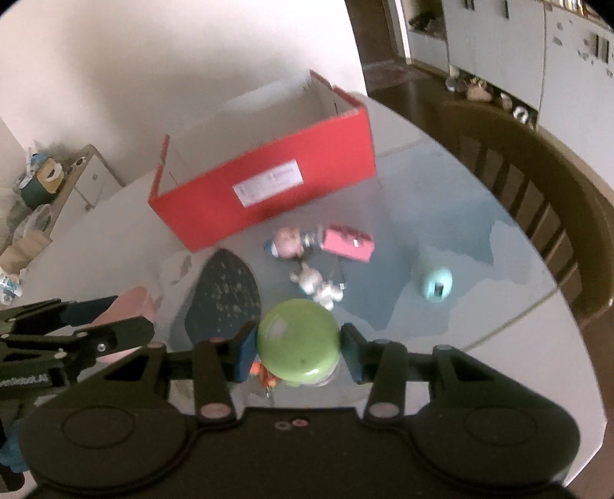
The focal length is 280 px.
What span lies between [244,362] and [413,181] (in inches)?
13.16

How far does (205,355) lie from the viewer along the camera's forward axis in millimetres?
84

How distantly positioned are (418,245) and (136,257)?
1.422 feet

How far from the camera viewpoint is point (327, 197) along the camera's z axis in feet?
1.237

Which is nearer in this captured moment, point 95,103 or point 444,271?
point 444,271

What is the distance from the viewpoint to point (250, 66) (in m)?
1.006

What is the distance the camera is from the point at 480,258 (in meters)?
0.261

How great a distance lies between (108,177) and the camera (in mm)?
1087

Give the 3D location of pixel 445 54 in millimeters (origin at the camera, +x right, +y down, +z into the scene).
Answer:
(1291, -1834, 1789)

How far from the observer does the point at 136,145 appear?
1.109 metres

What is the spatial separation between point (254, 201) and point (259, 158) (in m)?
0.063

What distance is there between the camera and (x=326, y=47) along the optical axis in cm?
100.8

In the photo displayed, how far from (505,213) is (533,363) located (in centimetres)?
18.5

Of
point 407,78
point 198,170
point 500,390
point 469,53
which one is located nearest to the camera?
point 500,390

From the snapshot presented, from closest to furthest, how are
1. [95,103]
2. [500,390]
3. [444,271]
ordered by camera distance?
1. [500,390]
2. [444,271]
3. [95,103]

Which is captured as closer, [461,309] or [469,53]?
[461,309]

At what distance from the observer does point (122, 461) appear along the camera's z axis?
0.113ft

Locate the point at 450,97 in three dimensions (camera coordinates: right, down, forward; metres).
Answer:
(1.238, -1.347, 1.827)

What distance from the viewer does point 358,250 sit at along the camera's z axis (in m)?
0.291

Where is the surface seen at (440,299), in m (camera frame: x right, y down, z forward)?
(0.133, 0.036, 0.246)

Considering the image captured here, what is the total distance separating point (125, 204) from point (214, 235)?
36.1 centimetres

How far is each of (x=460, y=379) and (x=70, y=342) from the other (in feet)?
0.573

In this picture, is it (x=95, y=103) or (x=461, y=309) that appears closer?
(x=461, y=309)
